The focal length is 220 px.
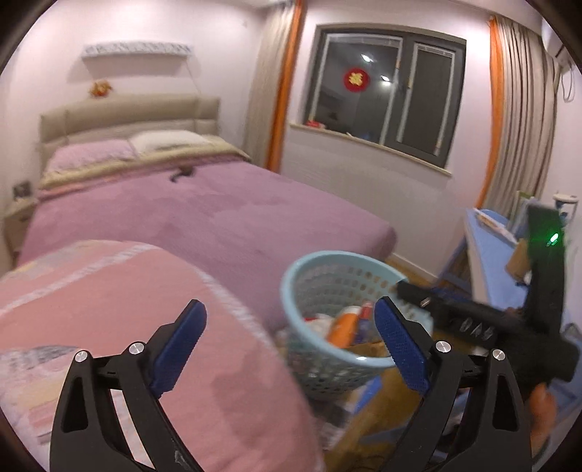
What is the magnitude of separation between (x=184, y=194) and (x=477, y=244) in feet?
4.435

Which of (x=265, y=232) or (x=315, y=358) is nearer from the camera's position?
(x=315, y=358)

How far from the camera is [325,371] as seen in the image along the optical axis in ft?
0.980

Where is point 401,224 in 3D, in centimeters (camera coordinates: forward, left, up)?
(175.5, -92.6, 14.3)

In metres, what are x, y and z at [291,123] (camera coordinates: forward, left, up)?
(2.129, 0.005, 1.233)

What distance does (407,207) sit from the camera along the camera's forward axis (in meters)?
1.682

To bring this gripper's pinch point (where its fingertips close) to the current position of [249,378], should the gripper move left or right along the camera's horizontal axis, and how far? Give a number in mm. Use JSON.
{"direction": "left", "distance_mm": 41}

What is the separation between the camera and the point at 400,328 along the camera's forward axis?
0.082 metres

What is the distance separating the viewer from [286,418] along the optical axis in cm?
15.7

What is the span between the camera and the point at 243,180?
4.412 feet

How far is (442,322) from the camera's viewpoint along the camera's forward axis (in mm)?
112

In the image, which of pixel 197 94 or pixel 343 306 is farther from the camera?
pixel 197 94

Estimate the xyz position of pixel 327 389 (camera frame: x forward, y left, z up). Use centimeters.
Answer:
(33.9, -6.4, -26.9)

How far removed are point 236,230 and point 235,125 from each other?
7.086 feet

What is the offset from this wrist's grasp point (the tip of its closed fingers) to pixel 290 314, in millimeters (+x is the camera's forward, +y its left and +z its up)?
(160, 3, -65)

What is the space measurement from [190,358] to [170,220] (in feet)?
2.343

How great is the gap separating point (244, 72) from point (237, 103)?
1.410 feet

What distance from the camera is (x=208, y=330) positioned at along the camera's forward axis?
22.2 centimetres

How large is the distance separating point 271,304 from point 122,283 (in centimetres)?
36.2

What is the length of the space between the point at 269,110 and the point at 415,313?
7.806ft

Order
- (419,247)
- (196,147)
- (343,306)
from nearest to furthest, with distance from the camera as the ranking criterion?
(343,306)
(196,147)
(419,247)

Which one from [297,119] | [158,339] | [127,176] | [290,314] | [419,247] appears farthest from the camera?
[297,119]

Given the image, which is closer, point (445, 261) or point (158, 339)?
point (158, 339)

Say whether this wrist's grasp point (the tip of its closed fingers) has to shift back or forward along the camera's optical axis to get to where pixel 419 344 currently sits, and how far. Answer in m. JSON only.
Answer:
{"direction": "back", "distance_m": 0.060}

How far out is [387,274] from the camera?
434 mm

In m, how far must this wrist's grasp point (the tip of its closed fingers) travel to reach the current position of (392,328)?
0.062

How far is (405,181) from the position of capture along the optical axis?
1632 mm
